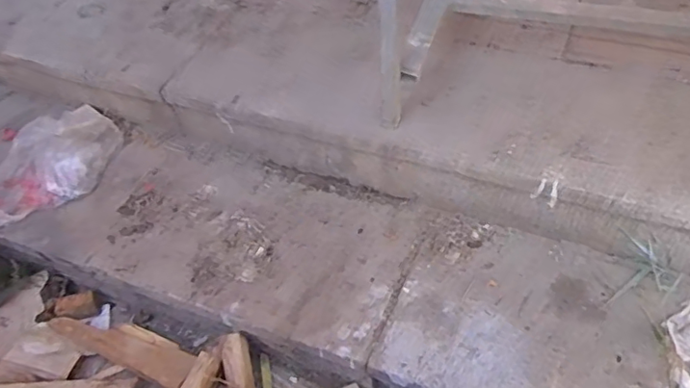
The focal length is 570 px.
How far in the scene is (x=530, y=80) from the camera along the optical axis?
0.983m

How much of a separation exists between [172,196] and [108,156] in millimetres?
184

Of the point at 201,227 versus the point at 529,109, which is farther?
the point at 201,227

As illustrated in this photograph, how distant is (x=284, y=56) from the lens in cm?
110.7

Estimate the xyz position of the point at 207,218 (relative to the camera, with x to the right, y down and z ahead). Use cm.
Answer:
(-24.6, 4.4, 105.0)

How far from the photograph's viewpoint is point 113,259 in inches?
39.94

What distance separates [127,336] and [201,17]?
663 millimetres

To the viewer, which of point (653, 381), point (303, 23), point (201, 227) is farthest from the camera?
point (303, 23)

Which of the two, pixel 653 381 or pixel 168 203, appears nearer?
pixel 653 381

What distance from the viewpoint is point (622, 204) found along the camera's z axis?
0.811 meters

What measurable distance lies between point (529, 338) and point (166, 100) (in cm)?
77.2

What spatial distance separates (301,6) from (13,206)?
680 mm

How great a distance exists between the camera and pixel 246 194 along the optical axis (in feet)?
3.533

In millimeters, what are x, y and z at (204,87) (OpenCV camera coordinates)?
(-261, -200, 1100)

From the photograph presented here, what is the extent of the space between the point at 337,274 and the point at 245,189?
269mm

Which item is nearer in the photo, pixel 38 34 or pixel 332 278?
pixel 332 278

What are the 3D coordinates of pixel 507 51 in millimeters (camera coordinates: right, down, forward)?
(302, -264, 1049)

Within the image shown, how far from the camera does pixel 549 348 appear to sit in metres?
0.808

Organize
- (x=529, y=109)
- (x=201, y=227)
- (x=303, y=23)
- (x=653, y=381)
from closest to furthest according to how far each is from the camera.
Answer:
(x=653, y=381)
(x=529, y=109)
(x=201, y=227)
(x=303, y=23)

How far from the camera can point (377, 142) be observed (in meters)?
0.934

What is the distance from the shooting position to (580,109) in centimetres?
92.4

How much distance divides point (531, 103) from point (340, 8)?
0.481 meters

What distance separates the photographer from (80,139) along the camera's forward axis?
114.2cm
